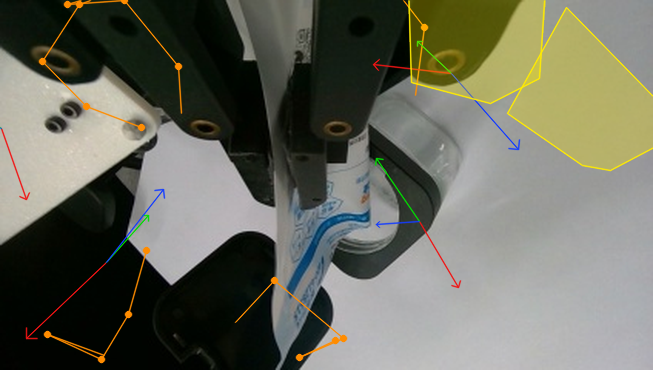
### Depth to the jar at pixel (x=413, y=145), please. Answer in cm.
roughly 17 cm

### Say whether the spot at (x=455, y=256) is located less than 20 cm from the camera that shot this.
no

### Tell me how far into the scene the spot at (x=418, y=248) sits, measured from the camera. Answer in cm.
roughly 26 cm

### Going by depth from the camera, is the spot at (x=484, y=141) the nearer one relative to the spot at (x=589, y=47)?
no

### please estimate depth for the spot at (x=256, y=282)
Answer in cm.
roughly 18 cm

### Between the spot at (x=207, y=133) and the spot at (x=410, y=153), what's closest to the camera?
the spot at (x=207, y=133)

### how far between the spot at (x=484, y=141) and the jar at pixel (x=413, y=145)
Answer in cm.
roughly 6 cm

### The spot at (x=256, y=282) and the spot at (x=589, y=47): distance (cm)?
roughly 20 cm

